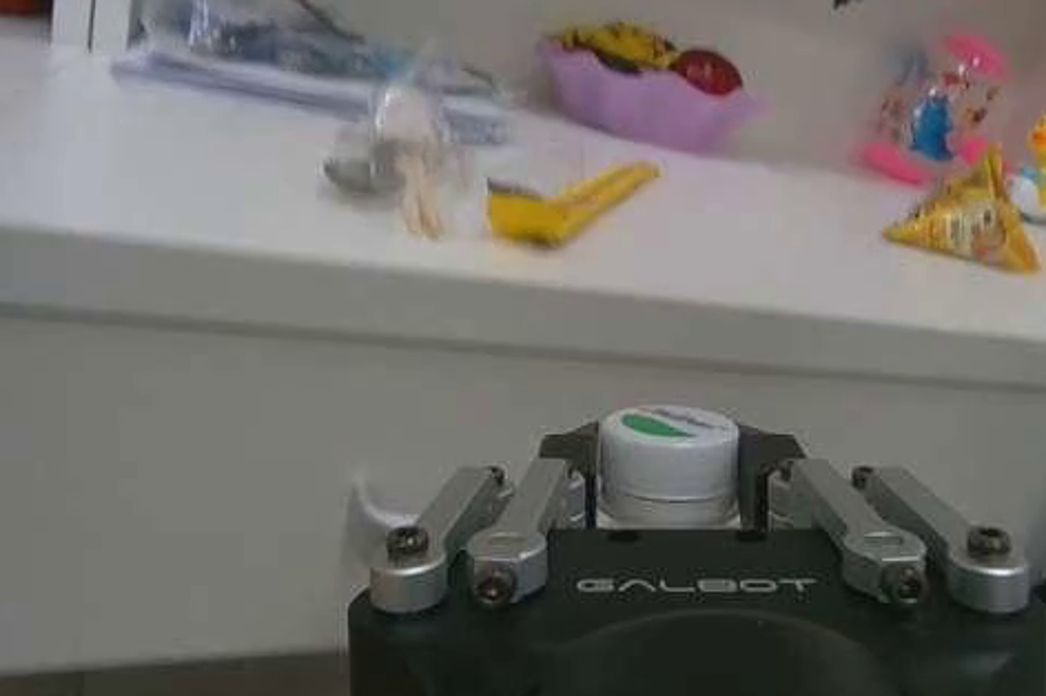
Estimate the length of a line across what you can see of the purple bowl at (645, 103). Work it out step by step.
True size: about 16.2 cm
Edges: (554, 81), (736, 126)
Size in the image = sqrt((736 - 554)^2 + (126 - 81)^2) = 187 px
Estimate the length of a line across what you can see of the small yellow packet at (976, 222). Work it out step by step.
True size: about 6.7 cm
Edges: (914, 245), (1016, 208)
Size in the image = sqrt((1016 - 914)^2 + (245 - 208)^2) = 109 px
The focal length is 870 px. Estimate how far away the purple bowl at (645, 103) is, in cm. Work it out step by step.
Depth = focal length * true size / size in the image = 870 * 16.2 / 187 = 75.4 cm
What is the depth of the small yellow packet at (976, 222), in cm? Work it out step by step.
Depth = focal length * true size / size in the image = 870 * 6.7 / 109 = 53.5 cm
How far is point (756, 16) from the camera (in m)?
0.93
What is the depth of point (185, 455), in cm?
26.8
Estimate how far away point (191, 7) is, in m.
0.52
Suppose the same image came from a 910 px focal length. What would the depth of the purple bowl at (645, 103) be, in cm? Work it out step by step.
Depth = focal length * true size / size in the image = 910 * 16.2 / 187 = 78.8 cm
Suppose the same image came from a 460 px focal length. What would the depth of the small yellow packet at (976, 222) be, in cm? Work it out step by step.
Depth = focal length * true size / size in the image = 460 * 6.7 / 109 = 28.3 cm
